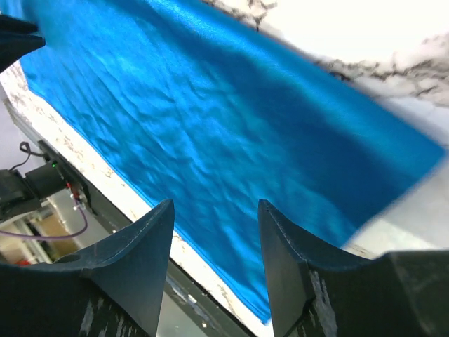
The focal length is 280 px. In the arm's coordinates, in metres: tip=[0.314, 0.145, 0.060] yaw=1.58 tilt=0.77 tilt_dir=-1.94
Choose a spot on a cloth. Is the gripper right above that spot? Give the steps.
Cloth: pixel (208, 115)
Going straight down, the gripper lands at: (259, 173)
Error right in the image ≈ -0.044 m
Error up in the image ≈ 0.026 m
Image right, in the arm's axes = (cos(yaw), sin(yaw)) = (cos(1.58), sin(1.58)) = (-0.009, 1.000)
Image up, in the arm's axes = (-sin(yaw), cos(yaw)) = (-1.000, -0.009)
Move = error right × image right + error up × image up = -0.044 × (-0.009, 1.000) + 0.026 × (-1.000, -0.009) = (-0.026, -0.044) m
New position = tip + move = (0.314, 0.145) + (-0.026, -0.044) = (0.288, 0.101) m
Distance to move = √((-0.026)² + (-0.044)²) = 0.051 m
Lined up (within 0.02 m)? 0.051 ≥ 0.02, so no
